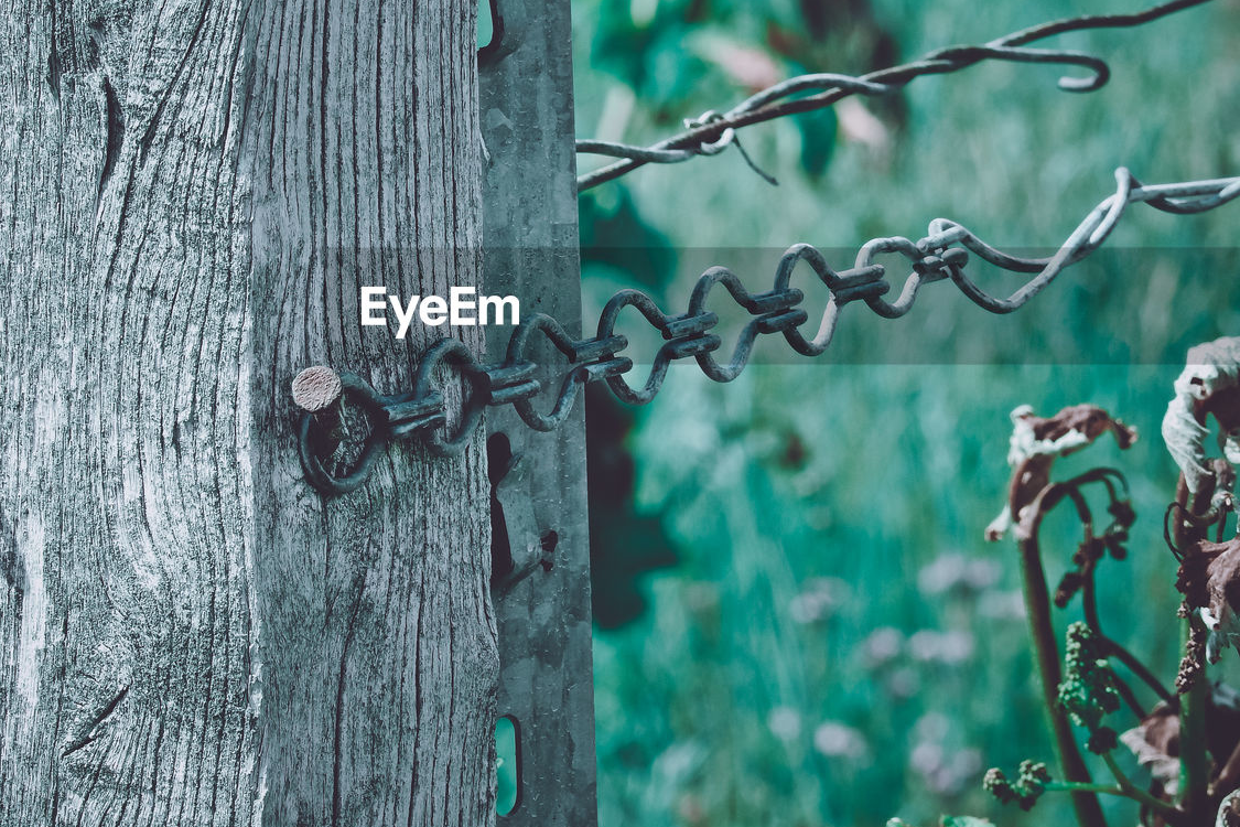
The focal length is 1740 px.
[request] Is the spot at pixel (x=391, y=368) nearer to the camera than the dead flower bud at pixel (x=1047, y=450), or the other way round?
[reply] the spot at pixel (x=391, y=368)
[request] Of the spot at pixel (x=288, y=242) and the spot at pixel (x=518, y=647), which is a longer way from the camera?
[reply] the spot at pixel (x=518, y=647)
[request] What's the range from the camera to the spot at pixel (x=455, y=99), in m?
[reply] 0.276 meters
